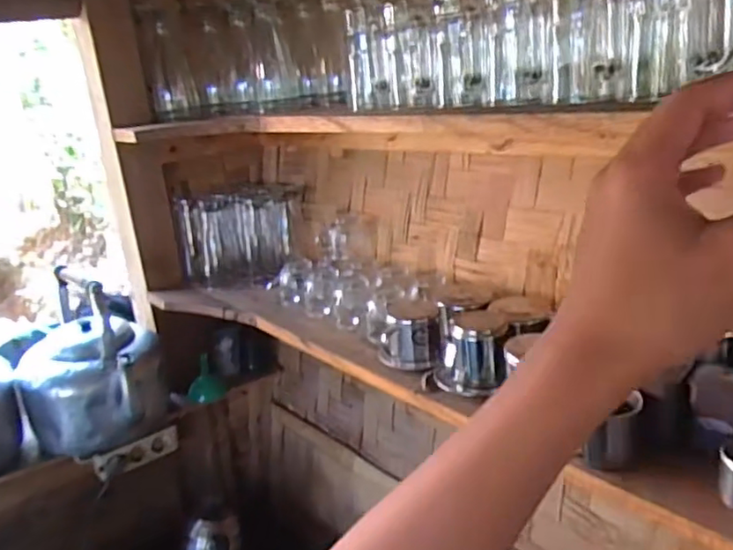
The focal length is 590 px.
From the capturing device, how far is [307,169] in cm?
113.5

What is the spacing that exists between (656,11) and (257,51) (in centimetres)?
68.4

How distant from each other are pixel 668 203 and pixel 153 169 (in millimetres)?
970

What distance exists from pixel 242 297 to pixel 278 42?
0.441 m

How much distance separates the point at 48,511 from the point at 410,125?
3.111ft

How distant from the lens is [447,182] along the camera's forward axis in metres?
0.887

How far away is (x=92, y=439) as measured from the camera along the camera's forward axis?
98.0cm

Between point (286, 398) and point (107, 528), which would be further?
point (286, 398)

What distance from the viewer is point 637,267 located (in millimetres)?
243

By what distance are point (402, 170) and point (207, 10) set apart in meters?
0.472

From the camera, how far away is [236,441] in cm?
133.1

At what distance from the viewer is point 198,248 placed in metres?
1.104

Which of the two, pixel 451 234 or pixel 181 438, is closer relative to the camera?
pixel 451 234

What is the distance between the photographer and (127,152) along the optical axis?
1011 mm

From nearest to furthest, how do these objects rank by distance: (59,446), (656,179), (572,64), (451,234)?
(656,179) < (572,64) < (451,234) < (59,446)

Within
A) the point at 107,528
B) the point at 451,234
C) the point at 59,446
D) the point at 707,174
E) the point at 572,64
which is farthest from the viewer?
the point at 107,528

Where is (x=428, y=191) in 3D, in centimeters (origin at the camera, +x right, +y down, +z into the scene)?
(9.5, -12.9, 92.2)

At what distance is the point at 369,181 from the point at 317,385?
1.438ft

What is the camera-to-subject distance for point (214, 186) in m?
1.167

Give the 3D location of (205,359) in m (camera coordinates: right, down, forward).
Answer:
(-0.323, 0.169, 1.162)

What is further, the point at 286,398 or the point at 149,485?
the point at 286,398

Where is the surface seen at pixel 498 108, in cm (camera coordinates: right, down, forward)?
(14.5, -18.4, 66.1)

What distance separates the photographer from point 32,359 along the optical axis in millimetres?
1115
